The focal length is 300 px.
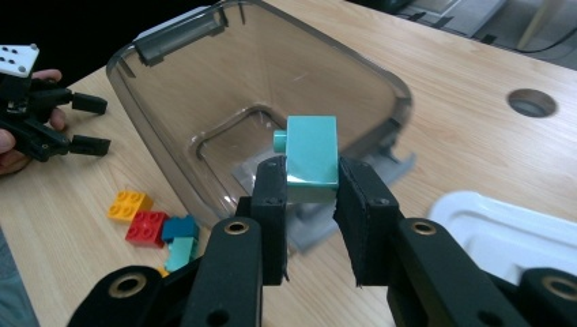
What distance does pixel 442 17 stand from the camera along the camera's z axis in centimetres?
164.3

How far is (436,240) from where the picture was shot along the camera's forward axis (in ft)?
0.21

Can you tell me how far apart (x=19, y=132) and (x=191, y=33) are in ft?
0.69

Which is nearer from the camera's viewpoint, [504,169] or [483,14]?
[504,169]

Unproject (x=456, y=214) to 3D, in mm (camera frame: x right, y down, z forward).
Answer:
(154, 46, 266)

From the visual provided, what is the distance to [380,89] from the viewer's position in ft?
0.70

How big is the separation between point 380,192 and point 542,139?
1.122ft

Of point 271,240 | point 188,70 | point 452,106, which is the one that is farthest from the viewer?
point 452,106

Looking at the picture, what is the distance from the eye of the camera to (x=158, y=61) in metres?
0.30

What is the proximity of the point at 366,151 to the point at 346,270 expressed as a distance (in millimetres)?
128

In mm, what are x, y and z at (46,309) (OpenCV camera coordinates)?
(-220, 133, 268)

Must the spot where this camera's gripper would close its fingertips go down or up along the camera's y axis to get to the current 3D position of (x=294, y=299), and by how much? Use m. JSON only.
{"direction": "down", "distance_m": 0.105}

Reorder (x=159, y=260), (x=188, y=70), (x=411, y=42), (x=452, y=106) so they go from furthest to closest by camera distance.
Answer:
(x=411, y=42)
(x=452, y=106)
(x=188, y=70)
(x=159, y=260)

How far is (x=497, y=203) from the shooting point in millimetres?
267

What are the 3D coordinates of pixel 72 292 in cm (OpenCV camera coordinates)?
(-20.1, 12.0, 27.5)

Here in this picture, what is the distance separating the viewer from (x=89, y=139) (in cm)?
34.9

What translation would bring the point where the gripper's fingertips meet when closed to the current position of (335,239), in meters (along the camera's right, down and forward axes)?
(0.036, 0.061, 0.162)

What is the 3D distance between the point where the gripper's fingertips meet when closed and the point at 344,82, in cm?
16.4

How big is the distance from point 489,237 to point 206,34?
13.18 inches

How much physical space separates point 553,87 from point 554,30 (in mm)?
1527

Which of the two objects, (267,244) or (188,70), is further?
(188,70)

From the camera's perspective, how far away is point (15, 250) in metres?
0.31

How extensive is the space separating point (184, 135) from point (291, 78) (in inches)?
6.07

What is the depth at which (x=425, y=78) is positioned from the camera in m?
0.39

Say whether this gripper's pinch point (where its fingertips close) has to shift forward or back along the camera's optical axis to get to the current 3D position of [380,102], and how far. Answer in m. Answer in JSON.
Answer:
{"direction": "forward", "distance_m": 0.107}

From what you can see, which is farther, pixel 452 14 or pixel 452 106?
pixel 452 14

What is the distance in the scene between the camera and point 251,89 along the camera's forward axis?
387 mm
